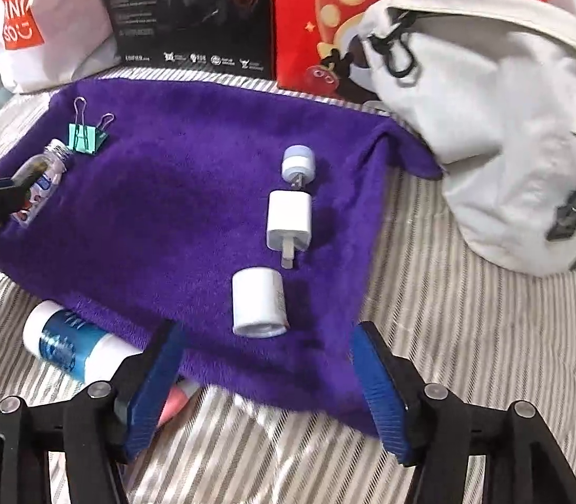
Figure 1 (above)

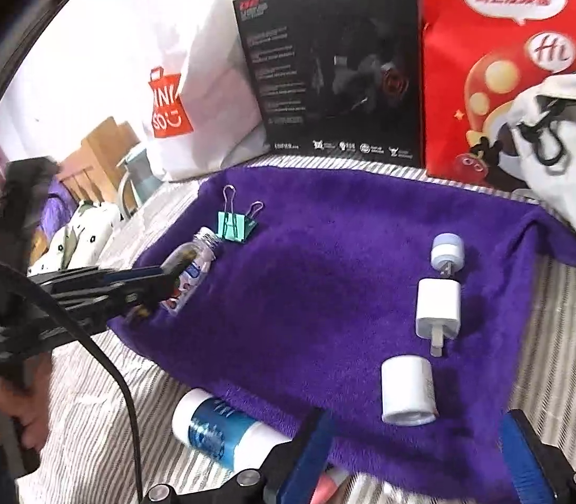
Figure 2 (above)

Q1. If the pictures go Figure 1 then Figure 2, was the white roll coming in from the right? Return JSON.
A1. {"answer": "no"}

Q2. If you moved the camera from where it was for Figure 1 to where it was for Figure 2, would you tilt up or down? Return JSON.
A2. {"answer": "up"}

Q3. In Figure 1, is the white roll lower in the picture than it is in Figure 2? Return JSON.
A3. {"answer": "no"}

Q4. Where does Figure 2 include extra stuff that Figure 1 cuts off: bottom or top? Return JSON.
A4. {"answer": "top"}

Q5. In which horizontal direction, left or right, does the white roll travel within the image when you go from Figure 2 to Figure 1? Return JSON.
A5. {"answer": "left"}

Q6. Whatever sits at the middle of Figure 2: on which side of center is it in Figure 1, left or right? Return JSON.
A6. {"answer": "left"}

